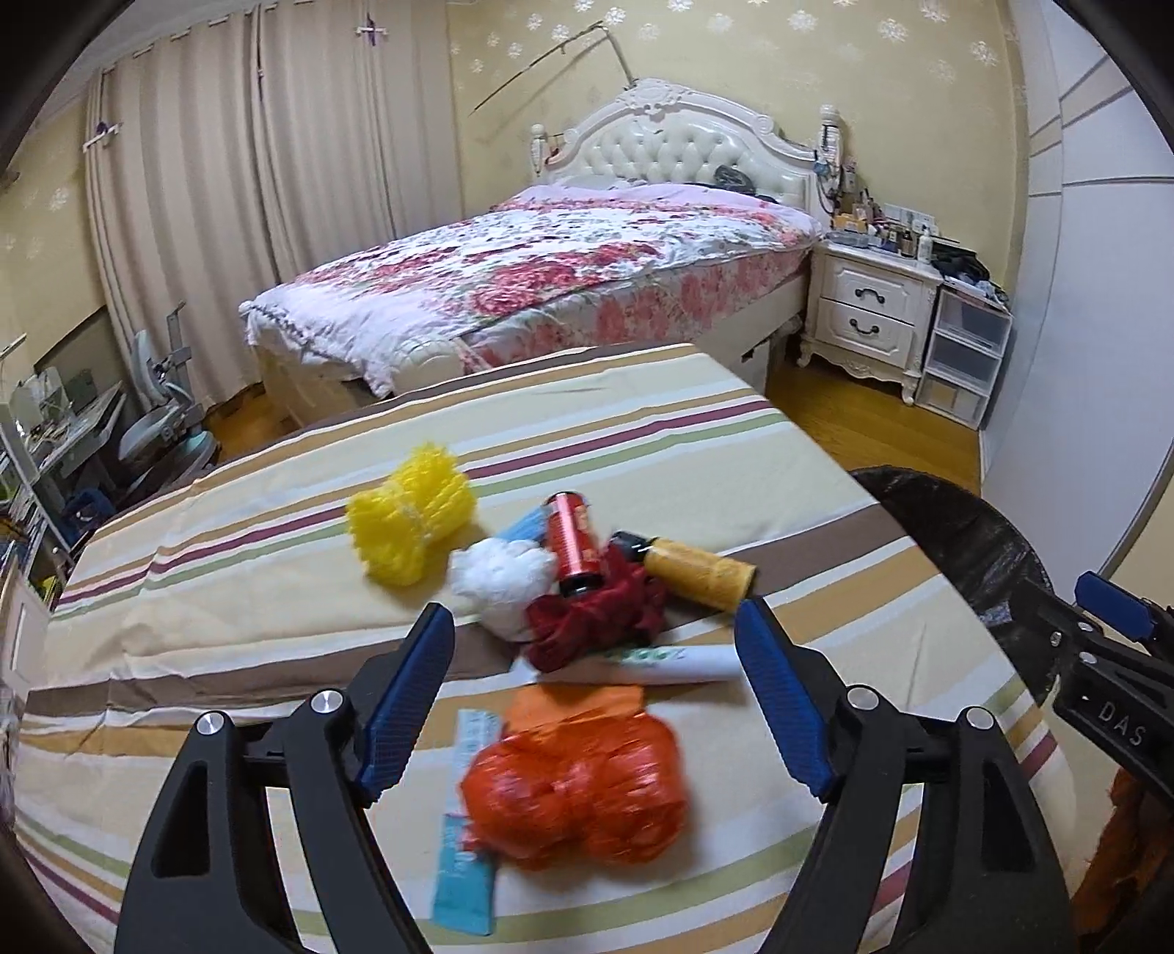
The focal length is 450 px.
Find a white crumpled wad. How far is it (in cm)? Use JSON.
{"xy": [503, 577], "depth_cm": 18.2}
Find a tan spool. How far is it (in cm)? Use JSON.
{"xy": [698, 579], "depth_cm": 19.3}
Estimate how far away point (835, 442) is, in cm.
132.5
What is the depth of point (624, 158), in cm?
196.1
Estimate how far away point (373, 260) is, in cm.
119.4
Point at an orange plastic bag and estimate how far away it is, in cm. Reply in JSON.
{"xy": [579, 792], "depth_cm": 11.8}
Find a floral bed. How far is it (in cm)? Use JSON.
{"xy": [551, 271], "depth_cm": 70.7}
